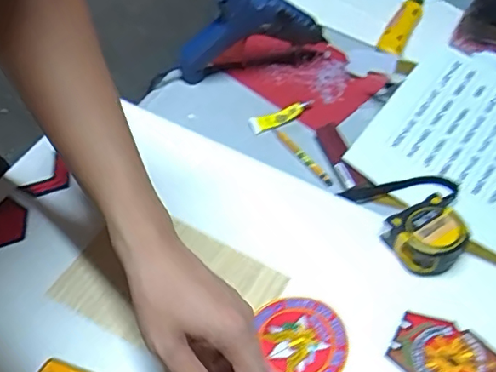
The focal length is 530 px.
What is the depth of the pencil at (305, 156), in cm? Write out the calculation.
Edges: (275, 130), (332, 185)
Real span across the line of sight ≈ 9.0 cm
Span in the image = √((332 − 275)² + (185 − 130)²) = 79 px
Distance = focal length × real span ÷ span in the image = 530 × 9.0 ÷ 79 = 60.4 cm
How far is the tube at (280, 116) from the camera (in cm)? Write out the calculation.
Edges: (249, 125), (311, 103)
Real span across the line of sight ≈ 7.8 cm
Span in the image = √((311 − 249)² + (125 − 103)²) = 66 px
Distance = focal length × real span ÷ span in the image = 530 × 7.8 ÷ 66 = 62.6 cm
